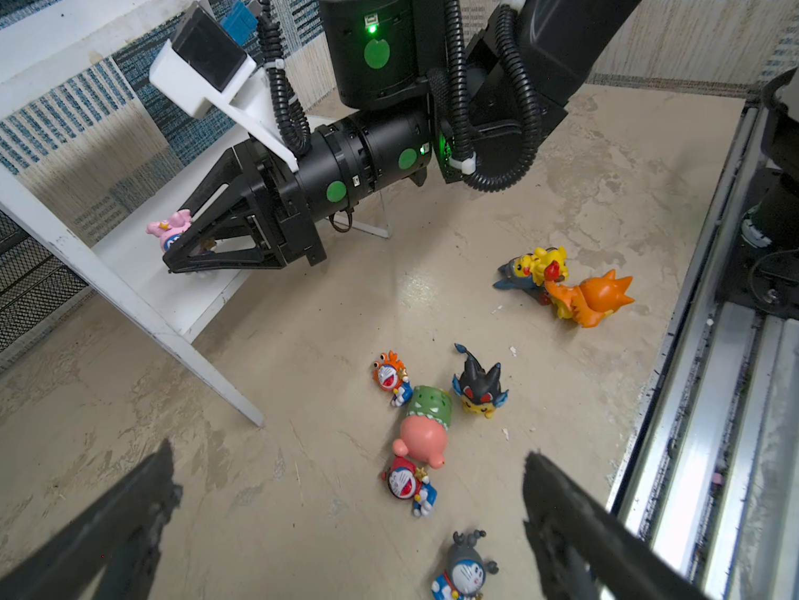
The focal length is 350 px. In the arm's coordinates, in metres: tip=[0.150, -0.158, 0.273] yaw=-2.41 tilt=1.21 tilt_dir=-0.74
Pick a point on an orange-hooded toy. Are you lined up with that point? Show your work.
Orange-hooded toy: pixel (597, 297)
Going straight down, the gripper lands at: (429, 567)
Gap right in the picture: about 0.196 m
Gap up in the picture: about 0.188 m
Picture right, in the arm's axes = (cos(yaw), sin(yaw)) = (cos(-2.41), sin(-2.41)) = (-0.744, -0.668)
Picture up, in the arm's axes = (-sin(yaw), cos(yaw)) = (0.668, -0.744)
Move = gap right * picture right + gap up * picture up = 0.196 * (-0.744, -0.668) + 0.188 * (0.668, -0.744) = (-0.020, -0.271) m
Goal = tip + move = (0.150, -0.158) + (-0.020, -0.271) = (0.130, -0.429) m
Distance to move = sqrt((-0.020)^2 + (-0.271)^2) = 0.272 m
Lined up (within 0.02 m)? 0.272 >= 0.02, so no
